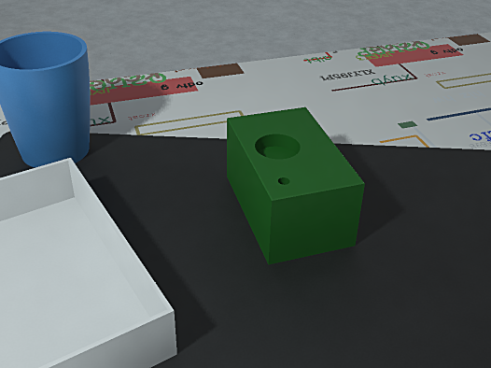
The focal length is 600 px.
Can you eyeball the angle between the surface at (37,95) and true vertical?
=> 4°
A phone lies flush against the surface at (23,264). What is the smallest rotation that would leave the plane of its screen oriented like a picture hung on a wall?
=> 90°
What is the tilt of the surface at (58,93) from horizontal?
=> 86°
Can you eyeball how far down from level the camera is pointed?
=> 37°
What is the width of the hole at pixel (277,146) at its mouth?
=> 0.024 meters
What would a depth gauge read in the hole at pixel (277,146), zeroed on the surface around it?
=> 0.008 meters
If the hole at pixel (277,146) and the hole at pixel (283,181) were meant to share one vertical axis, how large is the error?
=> 0.031 meters
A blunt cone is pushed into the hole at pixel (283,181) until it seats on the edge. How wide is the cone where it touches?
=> 0.006 meters
